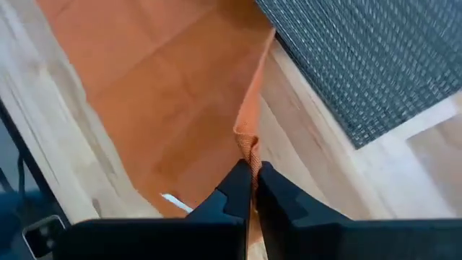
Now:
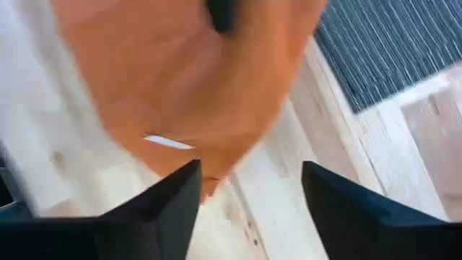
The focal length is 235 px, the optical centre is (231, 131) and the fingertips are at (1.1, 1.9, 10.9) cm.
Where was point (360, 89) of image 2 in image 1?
[359, 124]
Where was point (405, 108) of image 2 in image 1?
[412, 141]
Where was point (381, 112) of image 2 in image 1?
[385, 145]
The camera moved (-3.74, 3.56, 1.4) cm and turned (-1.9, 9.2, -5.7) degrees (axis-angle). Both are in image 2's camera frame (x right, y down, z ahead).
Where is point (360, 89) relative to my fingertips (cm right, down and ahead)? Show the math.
Same point in image 1: (359, 124)
Lens distortion: small
Corrected for the turn = (359, 124) rotated by (1.9, -9.2, 5.7) degrees = (314, 127)
Shift in x = 314 - 360 = -46 px
Pixels from centre = 314 - 231 = 83 px
Depth = (focal length × move right - pixels from centre × move ahead) / shift = (235 × (-3.74) - 83 × 1.4) / (-46) = (-878.9 - 116.2) / (-46) = -995.1 / (-46) = 21.6 cm
Right of the camera ≈ 12.0 cm
Down from the camera ≈ -3.8 cm
Offset = (right, down, depth) - fingertips = (12.0, -3.8, 21.6) - (1.1, 1.9, 10.9) = (10.9, -5.7, 10.7) cm
Is that point where the fingertips would close? no
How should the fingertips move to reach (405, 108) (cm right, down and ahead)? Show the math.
Same point in image 1: (412, 141)
Lens distortion: small
Corrected for the turn = (412, 141) rotated by (1.9, -9.2, 5.7) degrees = (357, 147)
Shift in x = 357 - 405 = -48 px
Pixels from centre = 357 - 231 = 126 px
Depth = (focal length × move right - pixels from centre × move ahead) / shift = (235 × (-3.74) - 126 × 1.4) / (-48) = (-878.9 - 176.4) / (-48) = -1055.3 / (-48) = 22.0 cm
Right of the camera ≈ 16.5 cm
Down from the camera ≈ -2.1 cm
Offset = (right, down, depth) - fingertips = (16.5, -2.1, 22.0) - (1.1, 1.9, 10.9) = (15.4, -4.0, 11.1) cm
Is that point where the fingertips would close? no
